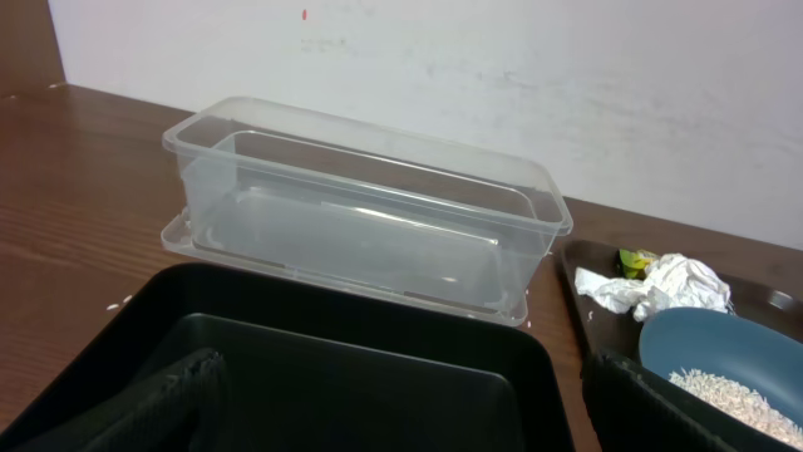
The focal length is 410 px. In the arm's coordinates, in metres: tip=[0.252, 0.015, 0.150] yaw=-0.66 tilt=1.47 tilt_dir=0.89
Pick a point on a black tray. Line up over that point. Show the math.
Black tray: pixel (365, 378)
Where the gripper would land: below the image
Gap right in the image ≈ 0.007 m
Gap up in the image ≈ 0.118 m
Image right, in the arm's axes = (cos(yaw), sin(yaw)) = (cos(-0.66), sin(-0.66)) = (0.790, -0.613)
Image up, in the arm's axes = (-sin(yaw), cos(yaw)) = (0.613, 0.790)
Move = gap right × image right + gap up × image up = 0.007 × (0.790, -0.613) + 0.118 × (0.613, 0.790) = (0.078, 0.089) m
Target = tip + move = (0.252, 0.015) + (0.078, 0.089) = (0.330, 0.104) m
Distance to move = √(0.078² + 0.089²) = 0.118 m
Lined up to begin with (within 0.02 m)? 0.118 ≥ 0.02, so no
